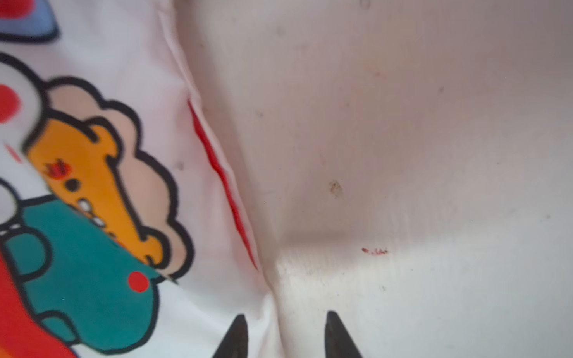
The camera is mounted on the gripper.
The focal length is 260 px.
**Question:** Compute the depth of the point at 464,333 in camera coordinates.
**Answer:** It's roughly 0.133 meters from the lens.

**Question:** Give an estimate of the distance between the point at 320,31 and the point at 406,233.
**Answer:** Approximately 0.091 meters.

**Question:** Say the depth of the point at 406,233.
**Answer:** Approximately 0.121 meters.

